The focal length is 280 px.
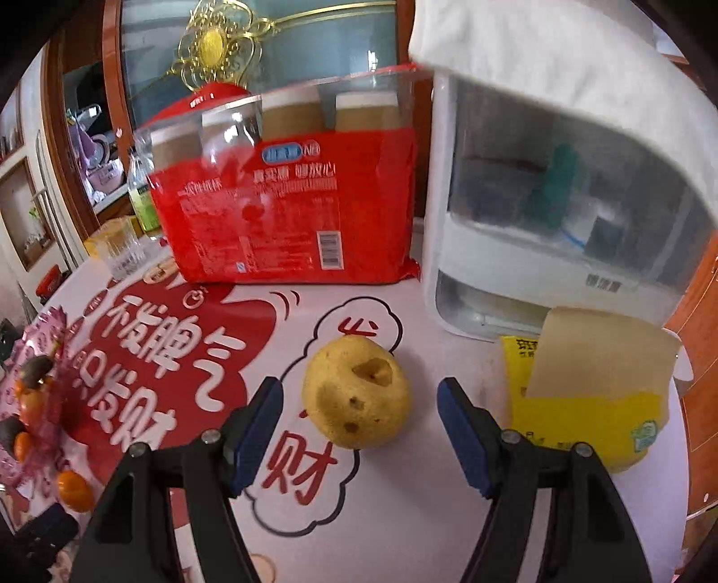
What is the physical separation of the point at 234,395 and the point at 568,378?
24.2cm

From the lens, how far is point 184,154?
0.20 metres

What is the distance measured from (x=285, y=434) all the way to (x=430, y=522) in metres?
0.12

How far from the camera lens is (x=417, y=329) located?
242mm

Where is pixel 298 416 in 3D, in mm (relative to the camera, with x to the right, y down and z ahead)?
(-46, 80, 189)

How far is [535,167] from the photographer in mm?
117

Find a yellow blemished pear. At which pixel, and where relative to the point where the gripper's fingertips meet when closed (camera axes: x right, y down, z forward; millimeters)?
(357, 399), offset (-3, 11, 9)

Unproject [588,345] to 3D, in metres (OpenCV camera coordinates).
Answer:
(0.136, 0.022, 0.120)

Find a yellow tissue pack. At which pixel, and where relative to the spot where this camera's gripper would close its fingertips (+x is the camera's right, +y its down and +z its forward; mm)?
(588,395), offset (138, 16, -12)

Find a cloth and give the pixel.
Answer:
(598,75)

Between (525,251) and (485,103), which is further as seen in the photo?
(525,251)

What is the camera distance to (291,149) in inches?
7.49

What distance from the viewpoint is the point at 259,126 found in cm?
19.1

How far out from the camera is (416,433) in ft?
0.58

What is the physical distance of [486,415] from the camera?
0.278 feet

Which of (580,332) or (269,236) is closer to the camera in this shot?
(580,332)

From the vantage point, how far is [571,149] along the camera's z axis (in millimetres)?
100

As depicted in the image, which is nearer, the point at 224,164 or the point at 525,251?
the point at 525,251

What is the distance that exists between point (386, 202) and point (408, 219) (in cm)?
3.7

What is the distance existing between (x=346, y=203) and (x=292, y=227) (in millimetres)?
55
